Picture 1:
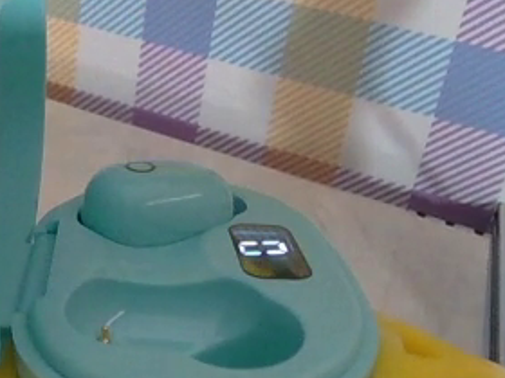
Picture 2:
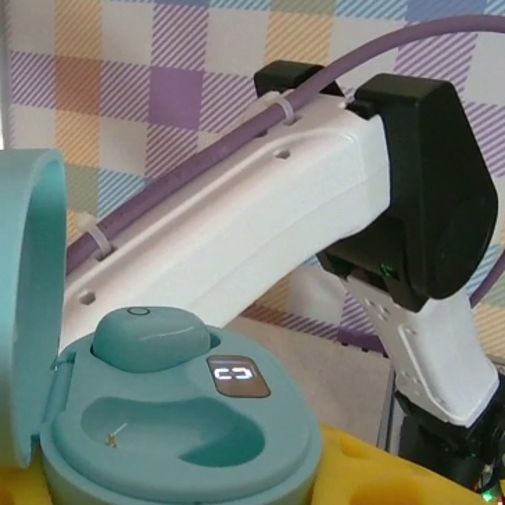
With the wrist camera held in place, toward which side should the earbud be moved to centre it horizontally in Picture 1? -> right
